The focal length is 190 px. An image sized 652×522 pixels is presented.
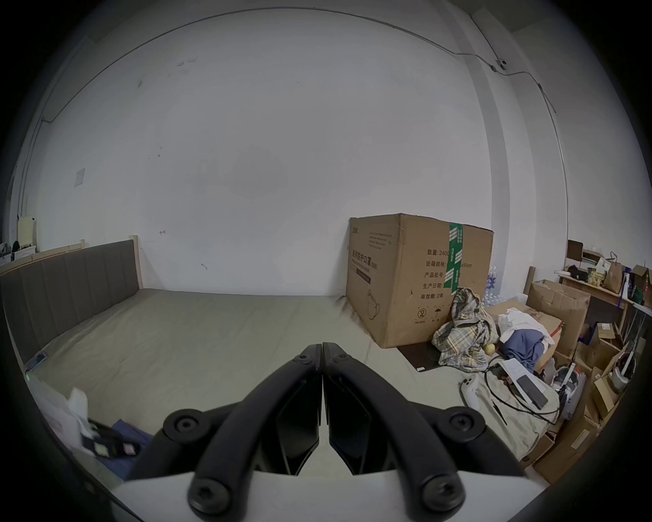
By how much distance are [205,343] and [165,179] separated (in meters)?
1.11

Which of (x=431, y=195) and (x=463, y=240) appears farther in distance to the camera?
(x=431, y=195)

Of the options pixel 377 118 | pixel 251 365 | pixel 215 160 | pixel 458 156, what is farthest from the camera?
pixel 458 156

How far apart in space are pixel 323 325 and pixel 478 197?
1.63m

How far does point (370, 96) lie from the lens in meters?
1.01

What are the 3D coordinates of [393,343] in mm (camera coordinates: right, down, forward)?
(263, 318, 680)

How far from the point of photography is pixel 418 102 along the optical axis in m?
1.05

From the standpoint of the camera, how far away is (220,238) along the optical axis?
3.507ft

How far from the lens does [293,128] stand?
100.4cm

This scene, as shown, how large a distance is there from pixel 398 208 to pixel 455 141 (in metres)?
0.86

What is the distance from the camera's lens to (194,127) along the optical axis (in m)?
0.89

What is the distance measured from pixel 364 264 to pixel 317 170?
630 millimetres

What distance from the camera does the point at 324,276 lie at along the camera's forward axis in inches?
47.85

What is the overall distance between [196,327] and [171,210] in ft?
2.69

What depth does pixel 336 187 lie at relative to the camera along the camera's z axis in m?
1.12

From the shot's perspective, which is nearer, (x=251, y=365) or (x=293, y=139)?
(x=251, y=365)

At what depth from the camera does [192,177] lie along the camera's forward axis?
962 mm

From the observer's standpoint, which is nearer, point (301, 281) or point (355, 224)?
point (355, 224)

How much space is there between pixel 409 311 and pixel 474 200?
1.32 m

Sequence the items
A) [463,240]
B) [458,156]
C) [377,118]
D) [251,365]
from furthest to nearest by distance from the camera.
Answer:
[458,156] > [377,118] > [463,240] > [251,365]

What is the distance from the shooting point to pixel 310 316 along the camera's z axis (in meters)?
0.92

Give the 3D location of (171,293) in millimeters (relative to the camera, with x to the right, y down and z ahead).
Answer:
(-1020, 208, 994)

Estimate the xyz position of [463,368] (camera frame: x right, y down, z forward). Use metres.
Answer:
(0.463, 0.359, 0.477)
